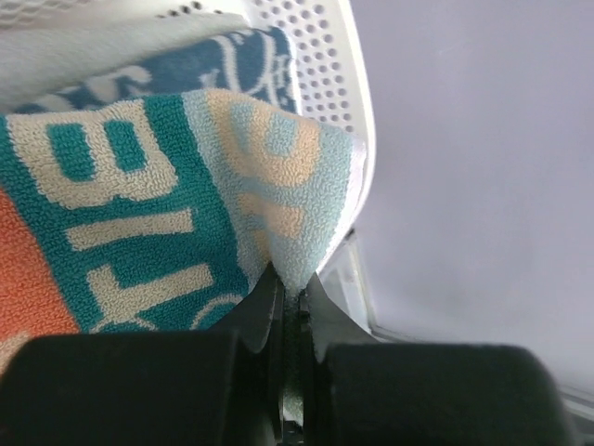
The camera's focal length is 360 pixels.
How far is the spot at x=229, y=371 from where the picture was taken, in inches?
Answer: Close to 1.5 inches.
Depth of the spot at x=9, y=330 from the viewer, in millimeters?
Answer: Around 124 millimeters.
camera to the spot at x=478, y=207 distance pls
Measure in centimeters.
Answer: Estimated at 38.8 centimeters.
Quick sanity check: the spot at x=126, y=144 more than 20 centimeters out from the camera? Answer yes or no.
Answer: No
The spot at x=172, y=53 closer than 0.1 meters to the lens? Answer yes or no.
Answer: No
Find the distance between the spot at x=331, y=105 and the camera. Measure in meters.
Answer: 0.327 meters or so.
